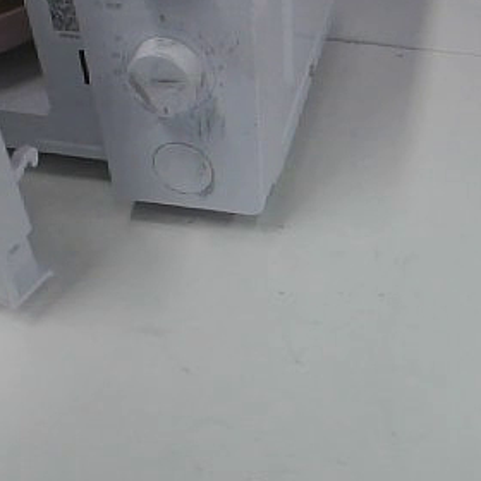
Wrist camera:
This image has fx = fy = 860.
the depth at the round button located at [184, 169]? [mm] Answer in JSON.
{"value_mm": 501}
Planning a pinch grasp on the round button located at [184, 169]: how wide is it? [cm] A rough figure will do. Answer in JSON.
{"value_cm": 3}
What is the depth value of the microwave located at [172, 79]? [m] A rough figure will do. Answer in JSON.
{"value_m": 0.44}
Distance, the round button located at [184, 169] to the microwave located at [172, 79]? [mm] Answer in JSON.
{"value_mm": 69}
